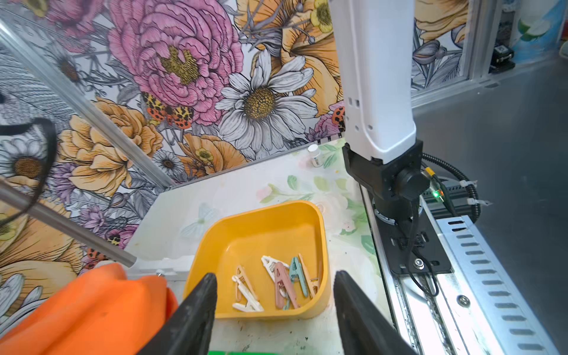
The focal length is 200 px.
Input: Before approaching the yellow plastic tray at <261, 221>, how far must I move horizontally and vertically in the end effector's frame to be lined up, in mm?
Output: Left 33 mm, down 175 mm
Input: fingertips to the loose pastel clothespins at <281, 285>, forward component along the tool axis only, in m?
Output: 0.146 m
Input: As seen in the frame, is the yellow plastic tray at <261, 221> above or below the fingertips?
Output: Above
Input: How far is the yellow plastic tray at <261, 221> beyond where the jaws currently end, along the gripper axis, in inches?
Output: 9.9 in
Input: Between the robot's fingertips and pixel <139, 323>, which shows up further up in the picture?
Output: The robot's fingertips
